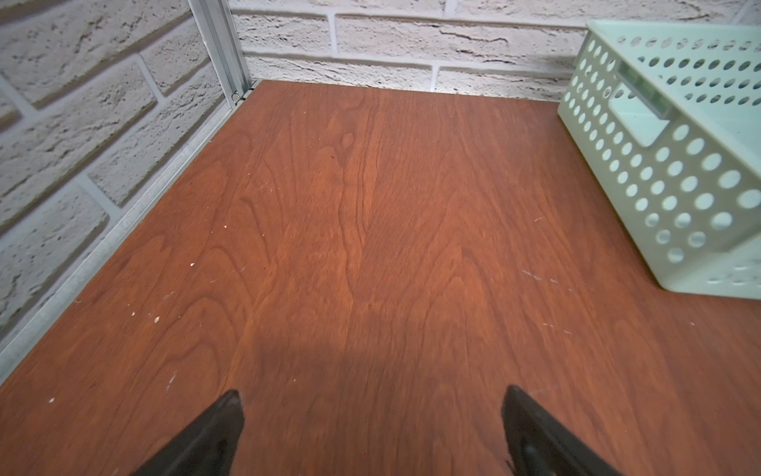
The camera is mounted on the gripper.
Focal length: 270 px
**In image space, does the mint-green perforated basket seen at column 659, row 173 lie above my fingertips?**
yes

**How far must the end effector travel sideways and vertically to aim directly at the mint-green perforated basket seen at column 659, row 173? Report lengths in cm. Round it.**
20 to the right; 4 up

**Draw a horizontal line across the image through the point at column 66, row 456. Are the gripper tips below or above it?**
above

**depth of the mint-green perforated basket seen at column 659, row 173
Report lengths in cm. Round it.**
18

